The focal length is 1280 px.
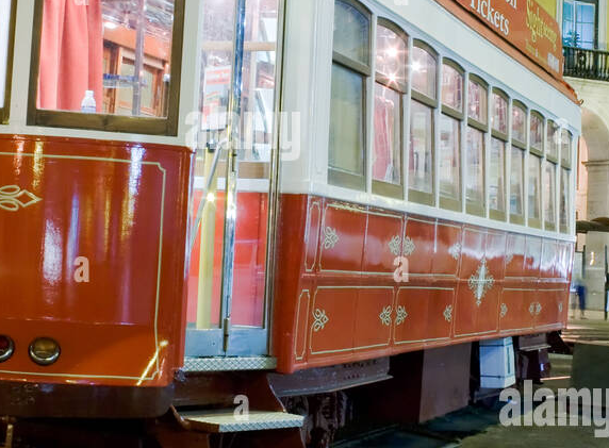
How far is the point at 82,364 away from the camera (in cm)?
573

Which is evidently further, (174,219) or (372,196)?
(372,196)

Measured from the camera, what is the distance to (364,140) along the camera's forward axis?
25.0 ft

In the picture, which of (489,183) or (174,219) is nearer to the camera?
(174,219)

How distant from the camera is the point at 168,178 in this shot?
5.97m

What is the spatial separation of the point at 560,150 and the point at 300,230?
757cm

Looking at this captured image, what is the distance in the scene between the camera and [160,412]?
5.82 m

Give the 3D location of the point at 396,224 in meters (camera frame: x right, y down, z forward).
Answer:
(0.59, 0.00, 8.25)

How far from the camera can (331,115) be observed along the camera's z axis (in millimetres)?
7128

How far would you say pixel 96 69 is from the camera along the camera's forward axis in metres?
5.99

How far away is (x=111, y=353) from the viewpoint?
18.9ft

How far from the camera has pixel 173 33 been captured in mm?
6001

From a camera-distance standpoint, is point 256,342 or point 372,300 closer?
point 256,342

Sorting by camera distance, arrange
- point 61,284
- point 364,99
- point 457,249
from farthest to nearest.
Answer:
point 457,249 → point 364,99 → point 61,284

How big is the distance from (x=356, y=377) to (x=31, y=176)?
3.09m

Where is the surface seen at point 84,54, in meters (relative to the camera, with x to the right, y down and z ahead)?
(-1.04, -0.80, 5.99)

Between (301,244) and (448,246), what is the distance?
114 inches

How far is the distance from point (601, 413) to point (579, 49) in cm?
2037

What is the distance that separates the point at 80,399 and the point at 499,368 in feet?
24.5

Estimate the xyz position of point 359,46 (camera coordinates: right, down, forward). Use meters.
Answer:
(0.32, -1.05, 7.50)

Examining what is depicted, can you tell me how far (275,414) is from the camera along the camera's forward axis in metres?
6.50

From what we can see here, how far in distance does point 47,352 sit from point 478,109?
5.34 meters

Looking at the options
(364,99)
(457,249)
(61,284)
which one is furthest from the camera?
(457,249)
